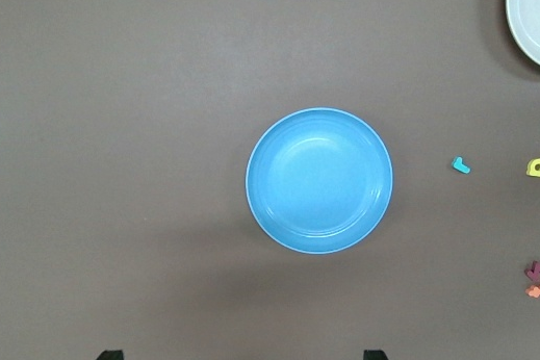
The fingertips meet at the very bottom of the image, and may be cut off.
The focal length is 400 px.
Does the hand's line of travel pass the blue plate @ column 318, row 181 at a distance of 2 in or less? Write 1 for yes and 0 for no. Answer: 0
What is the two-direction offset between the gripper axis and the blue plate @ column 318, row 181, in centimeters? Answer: Right by 7.6 cm, then up by 6.2 cm.
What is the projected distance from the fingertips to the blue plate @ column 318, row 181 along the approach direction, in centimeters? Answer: About 40.0 cm.
